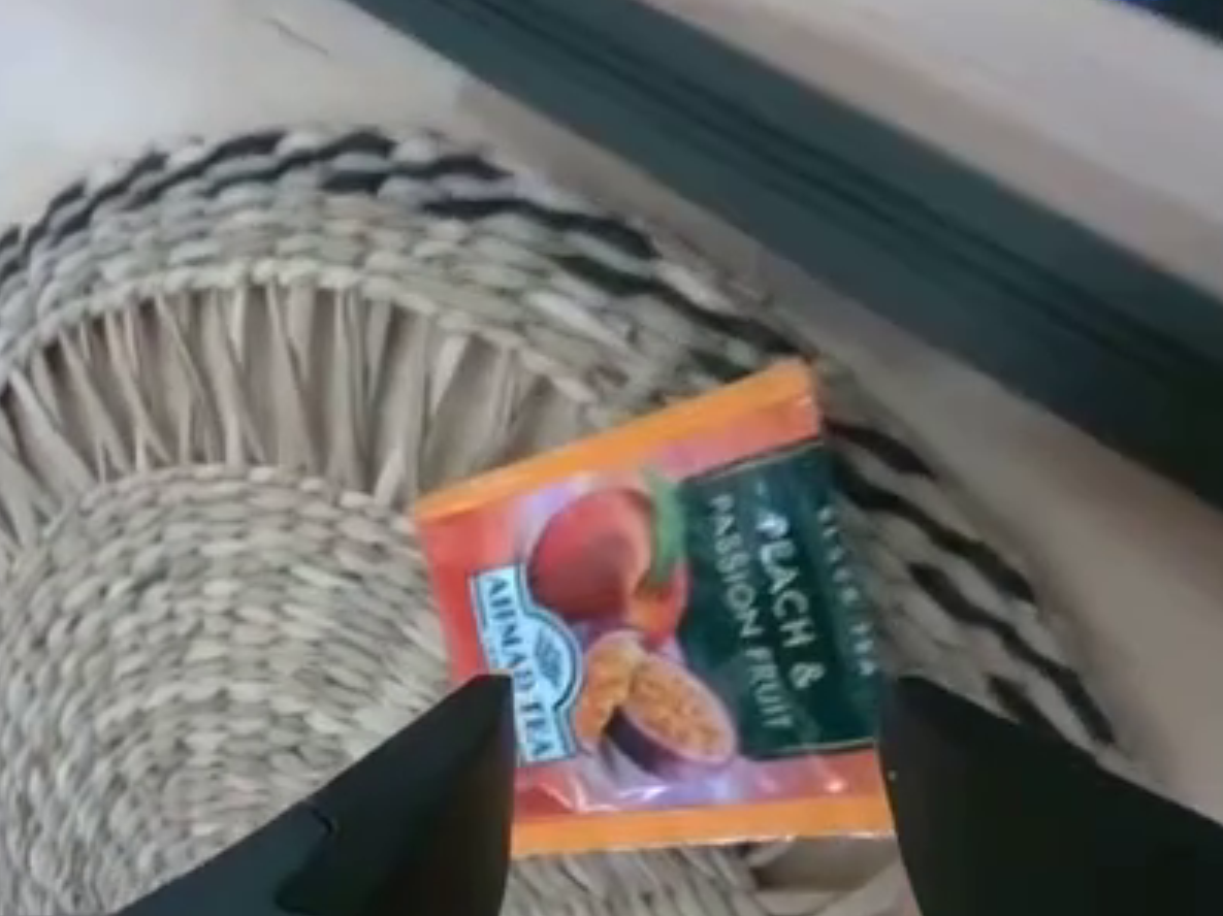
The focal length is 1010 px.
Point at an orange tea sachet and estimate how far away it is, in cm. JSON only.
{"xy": [645, 583], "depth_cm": 15.0}
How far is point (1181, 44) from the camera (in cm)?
11.6
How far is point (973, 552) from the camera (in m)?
0.135
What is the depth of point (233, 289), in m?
0.194
